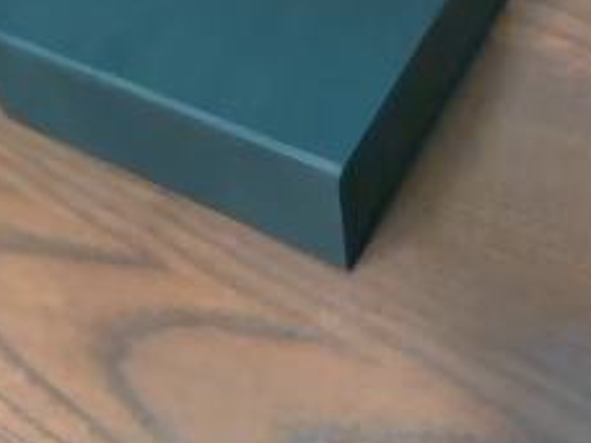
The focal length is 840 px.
Measured from the camera, pixel (351, 182) is 0.315 m away.
Pixel (486, 136) is at a depth of 0.400 m.
Pixel (234, 14) sits 0.341 m from the camera.
